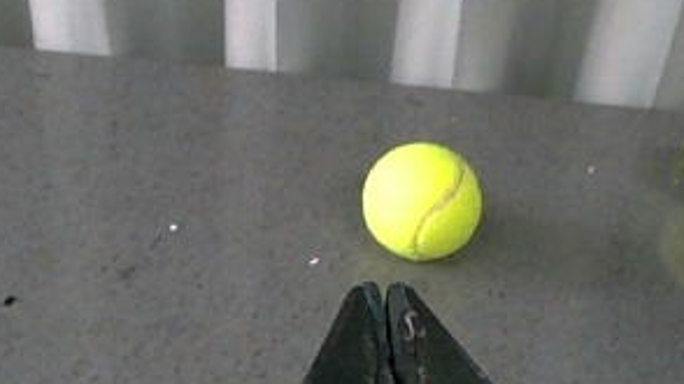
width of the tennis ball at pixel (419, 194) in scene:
0.065 meters
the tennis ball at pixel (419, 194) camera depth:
0.511 meters
